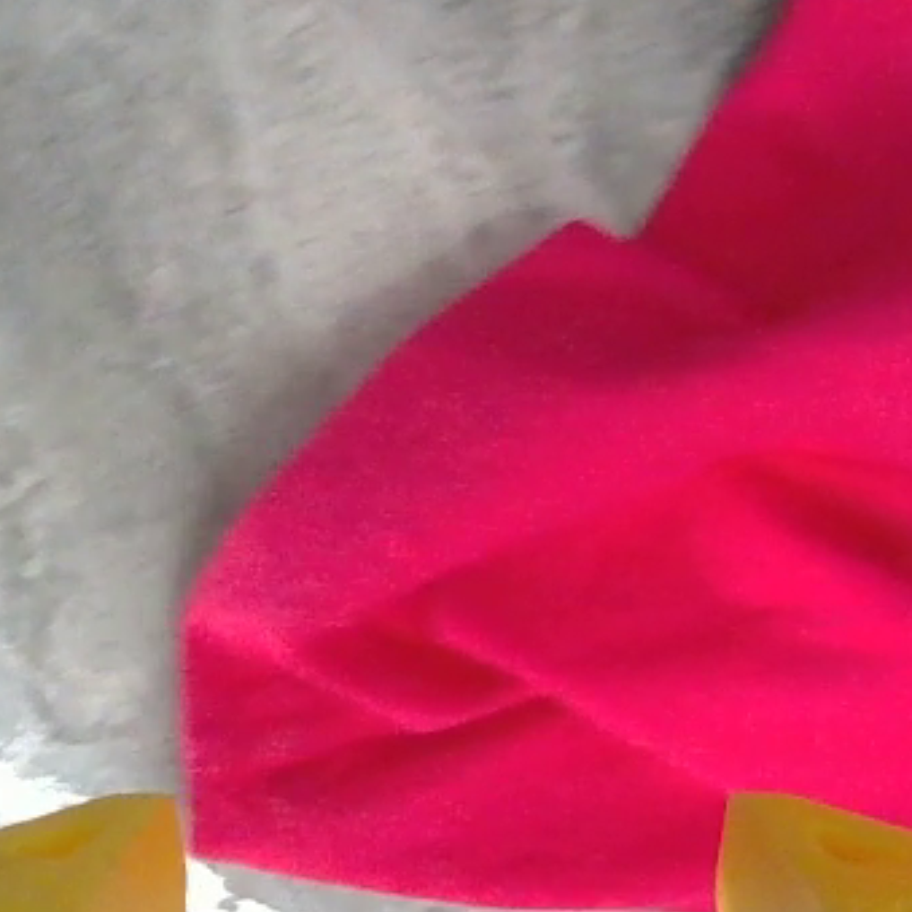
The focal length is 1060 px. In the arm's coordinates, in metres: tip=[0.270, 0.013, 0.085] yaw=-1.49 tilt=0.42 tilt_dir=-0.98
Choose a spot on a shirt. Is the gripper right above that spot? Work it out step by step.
Shirt: pixel (773, 566)
Spot straight below the gripper: (293, 610)
Gap right in the picture ≈ 0.078 m
Gap up in the picture ≈ -0.003 m
Picture right, in the arm's axes = (cos(yaw), sin(yaw)) = (cos(-1.49), sin(-1.49)) = (0.081, -0.997)
Picture up, in the arm's axes = (-sin(yaw), cos(yaw)) = (0.997, 0.081)
Move = gap right × picture right + gap up × picture up = 0.078 × (0.081, -0.997) + (-0.003) × (0.997, 0.081) = (0.003, -0.078) m
New position = tip + move = (0.270, 0.013) + (0.003, -0.078) = (0.273, -0.065) m
Distance to move = √(0.003² + (-0.078)²) = 0.078 m
Lined up (within 0.02 m)? 0.078 ≥ 0.02, so no
